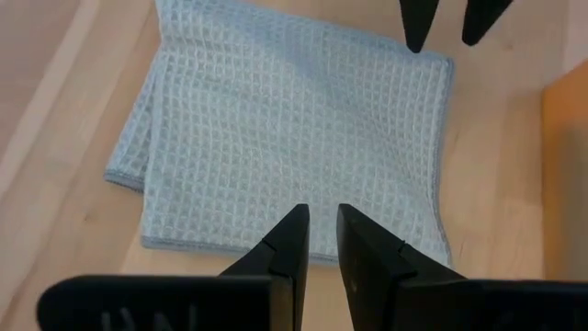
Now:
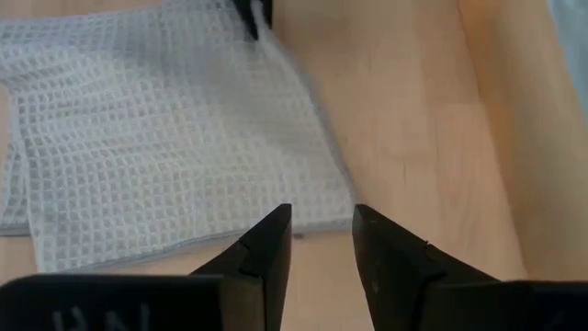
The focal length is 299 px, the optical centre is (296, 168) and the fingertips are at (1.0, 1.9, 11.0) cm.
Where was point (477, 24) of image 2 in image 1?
[555, 135]
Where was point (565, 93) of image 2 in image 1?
out of view
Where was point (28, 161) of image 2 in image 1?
[161, 119]
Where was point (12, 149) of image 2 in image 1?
[144, 99]
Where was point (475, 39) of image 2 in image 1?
[551, 149]
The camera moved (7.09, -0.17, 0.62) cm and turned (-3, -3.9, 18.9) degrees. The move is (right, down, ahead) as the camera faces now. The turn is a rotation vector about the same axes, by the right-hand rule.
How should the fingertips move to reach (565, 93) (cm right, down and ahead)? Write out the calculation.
In image 1: out of view, so can't triangulate
Estimated depth ≈ 15.2 cm
Right of the camera ≈ 13.9 cm
Down from the camera ≈ -3.9 cm
From the fingertips = (right, down, depth) - fingertips = (13.9, -3.9, 15.2) - (1.0, 1.9, 11.0) = (12.9, -5.8, 4.2) cm
Would closing now pinch that exact spot? no
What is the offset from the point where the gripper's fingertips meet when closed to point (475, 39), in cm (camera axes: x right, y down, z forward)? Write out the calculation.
In image 1: (551, 149)
Lens distortion: small
Corrected for the turn = (551, 149) rotated by (3, 3.9, -18.9) degrees = (567, 40)
Disparity in x = 567 - 475 = 92 px
Pixels from centre = 567 - 296 = 271 px
Depth = (focal length · move right - pixels from centre · move ahead) / disparity = (299 · 7.09 - 271 · 0.62) / 92 = (2119.91 - 168.02) / 92 = 1951.89 / 92 = 21.2 cm
Right of the camera ≈ 12.9 cm
Down from the camera ≈ -9.3 cm
From the fingertips = (right, down, depth) - fingertips = (12.9, -9.3, 21.2) - (1.0, 1.9, 11.0) = (11.9, -11.2, 10.2) cm
Would closing now pinch that exact spot? no
